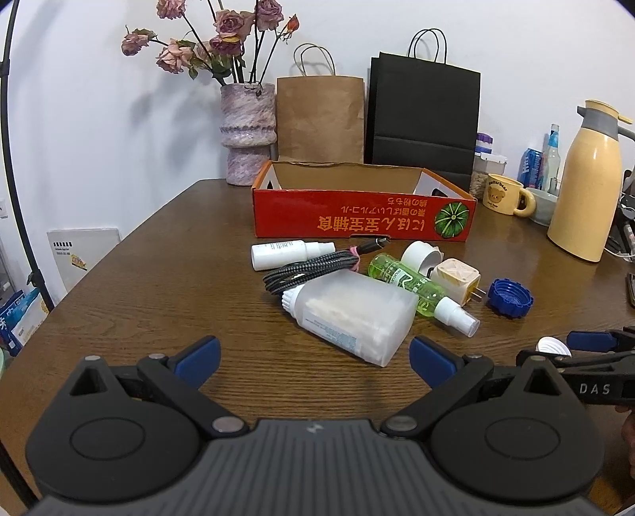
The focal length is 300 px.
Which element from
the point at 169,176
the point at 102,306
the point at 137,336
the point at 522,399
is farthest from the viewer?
the point at 169,176

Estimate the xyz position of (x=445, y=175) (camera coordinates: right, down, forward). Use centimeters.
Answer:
(30.8, -21.1, 63.4)

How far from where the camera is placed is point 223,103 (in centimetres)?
57.0

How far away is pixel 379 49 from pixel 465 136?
30.6 cm

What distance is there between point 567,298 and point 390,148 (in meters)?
0.477

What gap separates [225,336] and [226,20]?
539 millimetres

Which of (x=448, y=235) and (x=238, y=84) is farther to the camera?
(x=238, y=84)

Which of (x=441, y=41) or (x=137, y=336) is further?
(x=441, y=41)

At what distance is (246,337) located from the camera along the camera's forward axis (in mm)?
241

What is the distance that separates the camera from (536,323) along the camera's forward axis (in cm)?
25.6

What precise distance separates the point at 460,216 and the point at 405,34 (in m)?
0.538

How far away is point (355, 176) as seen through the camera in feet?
1.950

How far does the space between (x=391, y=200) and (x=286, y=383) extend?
0.927 feet

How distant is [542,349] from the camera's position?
19.9 cm

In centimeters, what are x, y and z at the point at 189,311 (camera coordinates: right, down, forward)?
(-12.3, 4.5, 26.7)

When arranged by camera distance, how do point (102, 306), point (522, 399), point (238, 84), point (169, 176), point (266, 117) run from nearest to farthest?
point (522, 399), point (102, 306), point (238, 84), point (266, 117), point (169, 176)

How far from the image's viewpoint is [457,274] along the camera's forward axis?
27.9 centimetres

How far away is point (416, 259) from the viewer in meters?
0.298

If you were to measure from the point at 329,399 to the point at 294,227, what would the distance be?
0.858ft

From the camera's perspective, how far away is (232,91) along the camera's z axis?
54.2cm

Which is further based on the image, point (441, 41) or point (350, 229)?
point (441, 41)

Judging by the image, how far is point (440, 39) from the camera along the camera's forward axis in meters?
0.558

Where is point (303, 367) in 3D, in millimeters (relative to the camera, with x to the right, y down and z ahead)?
(-10, 78, 215)
